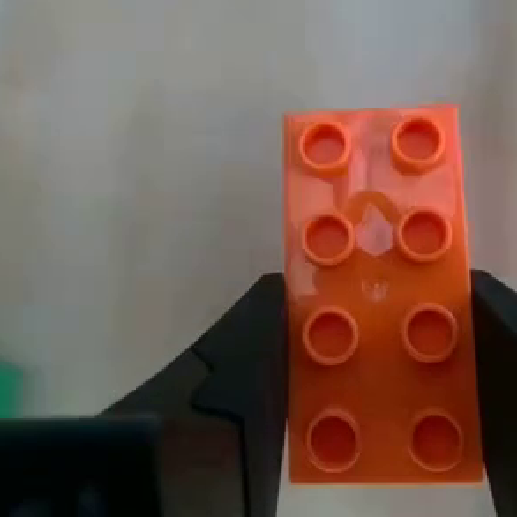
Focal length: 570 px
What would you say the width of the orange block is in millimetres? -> 30
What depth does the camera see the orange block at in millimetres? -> 92
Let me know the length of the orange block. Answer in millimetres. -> 62
